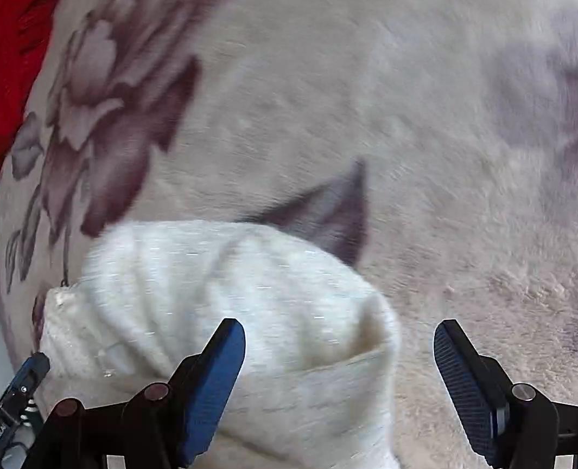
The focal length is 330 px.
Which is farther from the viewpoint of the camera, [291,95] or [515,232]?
[291,95]

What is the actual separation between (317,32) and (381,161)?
0.329 feet

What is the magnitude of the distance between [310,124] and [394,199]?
0.227 feet

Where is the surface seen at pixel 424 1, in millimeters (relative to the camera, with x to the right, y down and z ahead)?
(75, -145, 158)

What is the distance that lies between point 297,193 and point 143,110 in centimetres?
18.3

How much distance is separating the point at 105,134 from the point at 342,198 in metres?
0.27

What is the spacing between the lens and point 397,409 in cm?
17.9

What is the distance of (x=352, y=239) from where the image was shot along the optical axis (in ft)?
0.62

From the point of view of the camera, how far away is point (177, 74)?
0.835 ft

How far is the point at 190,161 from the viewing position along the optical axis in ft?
0.81

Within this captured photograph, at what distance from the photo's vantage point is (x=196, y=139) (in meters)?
0.24

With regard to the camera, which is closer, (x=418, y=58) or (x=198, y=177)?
(x=418, y=58)

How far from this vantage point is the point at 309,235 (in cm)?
20.3

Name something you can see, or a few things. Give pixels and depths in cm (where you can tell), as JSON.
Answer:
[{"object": "jacket", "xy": [233, 297]}, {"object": "rose-patterned blanket", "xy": [504, 113], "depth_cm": 14.5}]

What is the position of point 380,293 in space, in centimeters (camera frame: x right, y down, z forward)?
(5.1, 3.3, 18.2)

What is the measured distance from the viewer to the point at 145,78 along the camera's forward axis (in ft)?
0.91

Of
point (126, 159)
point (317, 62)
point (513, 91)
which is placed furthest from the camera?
point (126, 159)

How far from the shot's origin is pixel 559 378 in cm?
13.2
